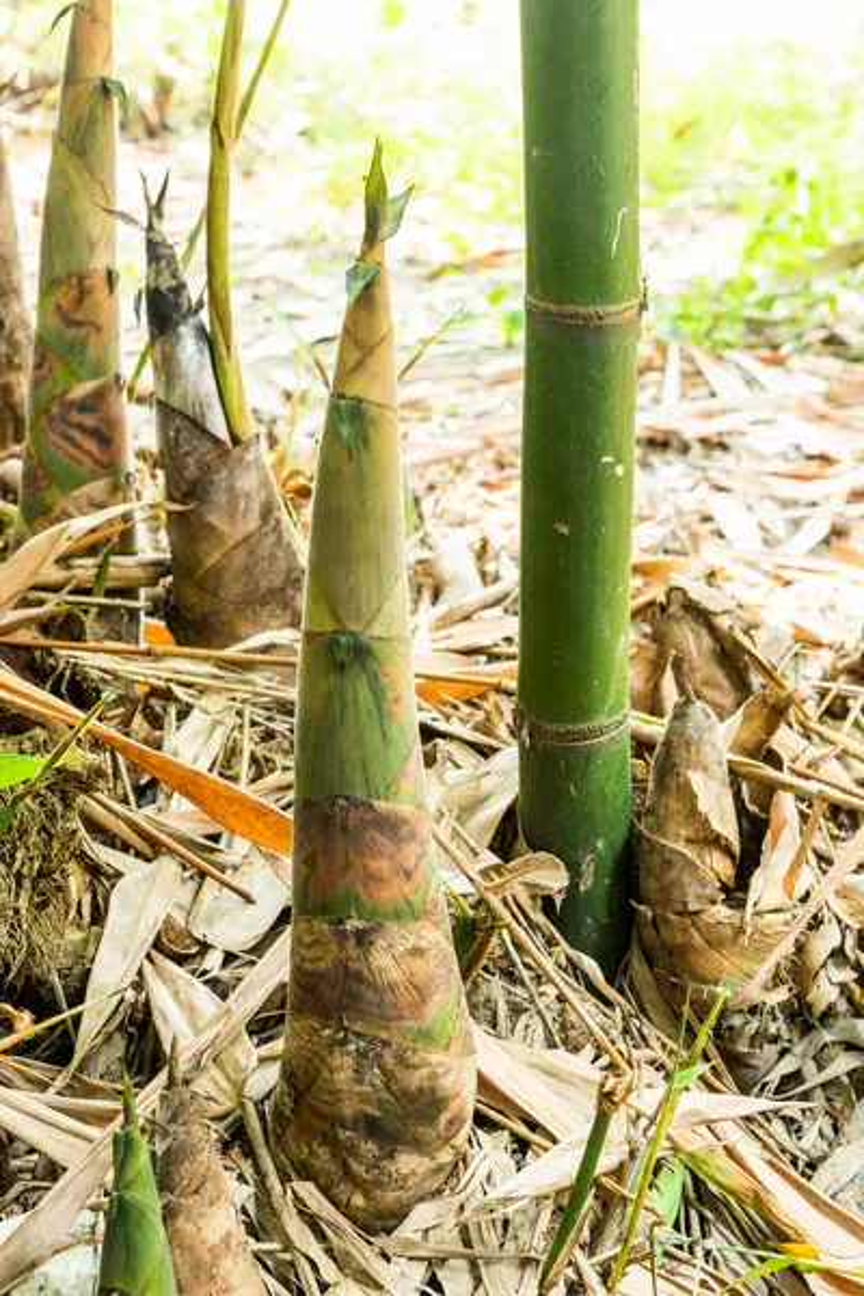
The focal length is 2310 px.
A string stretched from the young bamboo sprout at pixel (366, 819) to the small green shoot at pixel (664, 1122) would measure 8.4 inches.
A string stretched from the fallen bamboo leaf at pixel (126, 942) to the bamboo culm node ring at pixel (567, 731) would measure 11.3 inches.
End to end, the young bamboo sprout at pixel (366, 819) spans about 21.1 inches.
